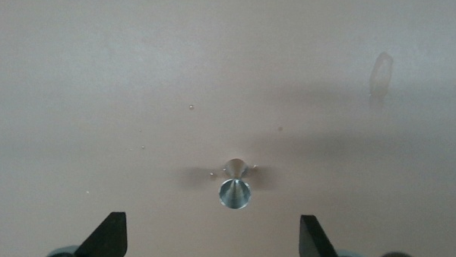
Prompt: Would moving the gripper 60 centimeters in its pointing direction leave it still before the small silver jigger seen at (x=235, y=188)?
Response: Nope.

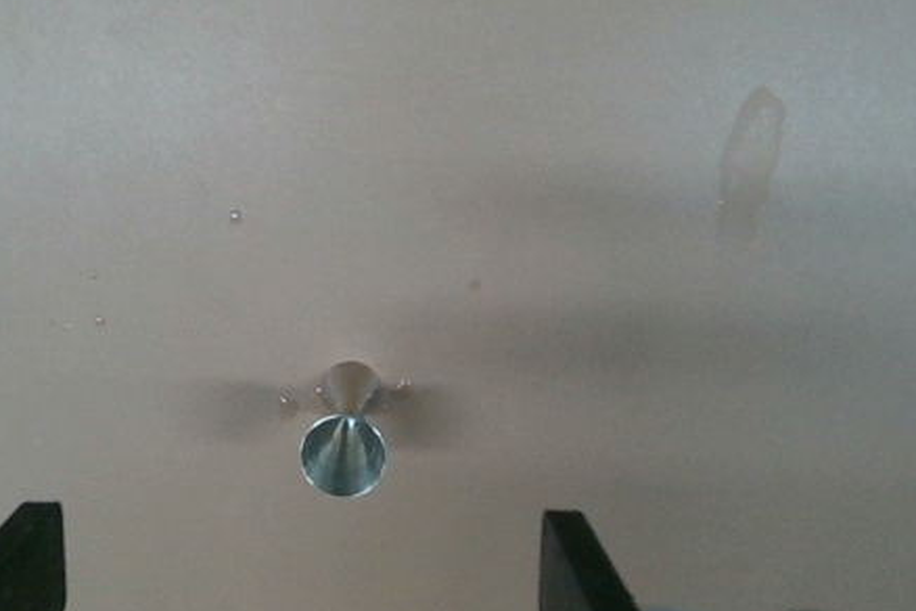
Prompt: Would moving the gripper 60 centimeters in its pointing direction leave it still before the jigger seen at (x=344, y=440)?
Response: Nope.

